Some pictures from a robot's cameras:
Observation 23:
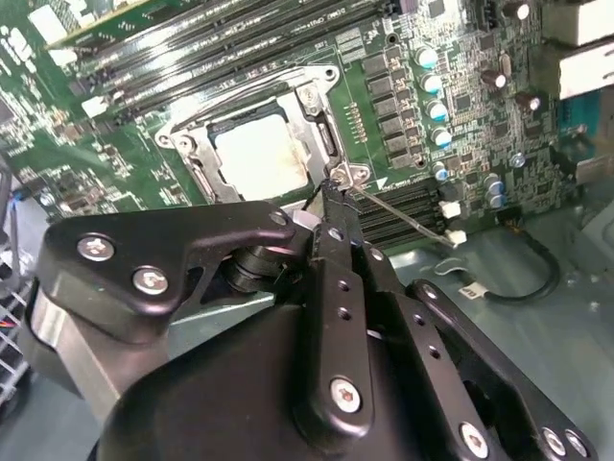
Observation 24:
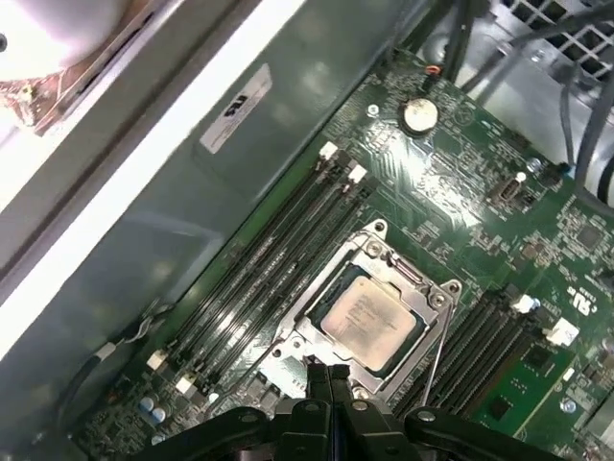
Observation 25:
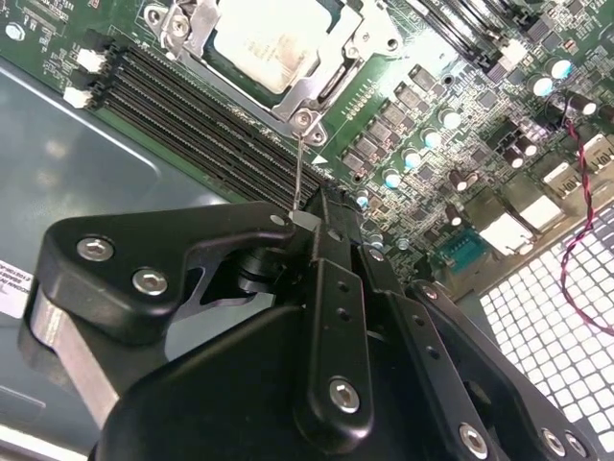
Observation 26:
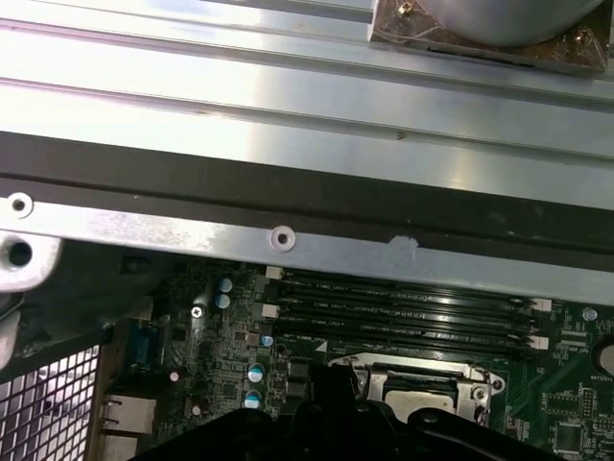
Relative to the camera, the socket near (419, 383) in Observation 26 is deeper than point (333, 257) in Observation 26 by 0.140 m.
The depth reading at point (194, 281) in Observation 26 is 0.217 m.
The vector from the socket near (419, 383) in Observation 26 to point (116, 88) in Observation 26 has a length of 0.250 m.
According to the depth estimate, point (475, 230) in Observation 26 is 0.072 m from the camera.
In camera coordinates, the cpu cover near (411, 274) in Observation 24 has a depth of 0.215 m.
